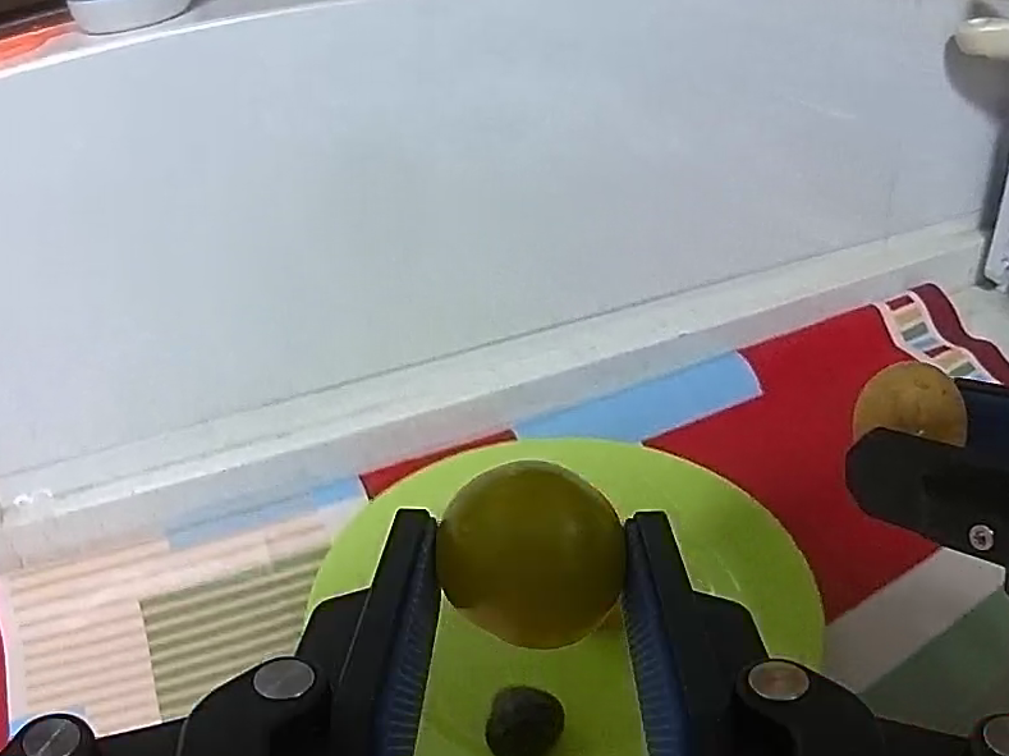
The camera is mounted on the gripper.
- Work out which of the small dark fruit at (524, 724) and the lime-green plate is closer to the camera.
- the small dark fruit
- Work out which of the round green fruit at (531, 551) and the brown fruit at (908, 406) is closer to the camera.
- the round green fruit
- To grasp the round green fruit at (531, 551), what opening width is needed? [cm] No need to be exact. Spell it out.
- three centimetres
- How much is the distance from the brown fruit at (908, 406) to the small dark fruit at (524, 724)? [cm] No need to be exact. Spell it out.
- eighteen centimetres
